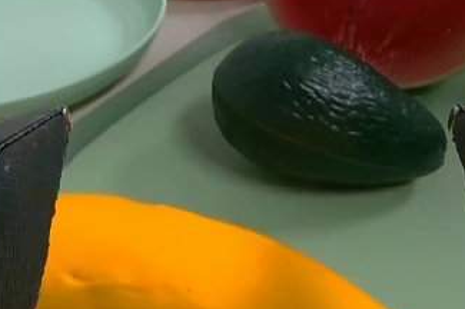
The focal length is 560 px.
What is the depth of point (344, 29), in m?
0.273
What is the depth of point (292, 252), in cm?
15.7
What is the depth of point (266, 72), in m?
0.203
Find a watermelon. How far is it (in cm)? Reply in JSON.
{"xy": [355, 13], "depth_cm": 27.1}
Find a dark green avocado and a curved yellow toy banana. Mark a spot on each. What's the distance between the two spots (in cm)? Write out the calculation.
Dark green avocado: at (304, 109), depth ≈ 19.9 cm
Curved yellow toy banana: at (205, 292), depth ≈ 14.5 cm
Gap in the image plane ≈ 5.6 cm
Depth gap = 19.9 - 14.5 = 5.4 cm
Distance = √(gap in the image plane² + depth gap²) = √(5.6² + 5.4²) = 7.8 cm
